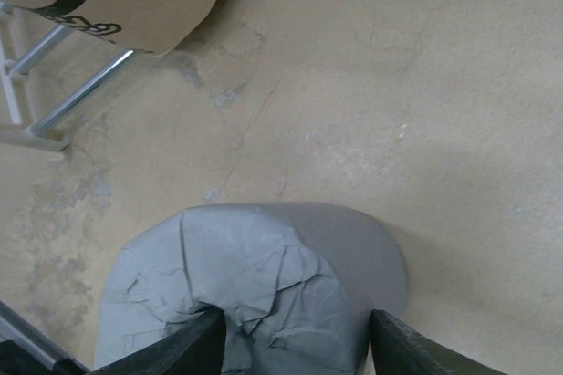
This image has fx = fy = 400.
Please estimate how far the tan-wrapped roll at (143, 21) lies ahead of the gripper tips along its pointing axis.
Answer: ~0.145 m
Where does the low silver rod at (38, 130) sit laterally compared with the fingertips?
Answer: left by 0.202 m
Should you shift left or right to be lined up with the tan-wrapped roll at (143, 21)?
Answer: left
what's the forward distance to the low silver rod at (38, 130) from the fingertips along the gripper's axis
Answer: ~0.193 m
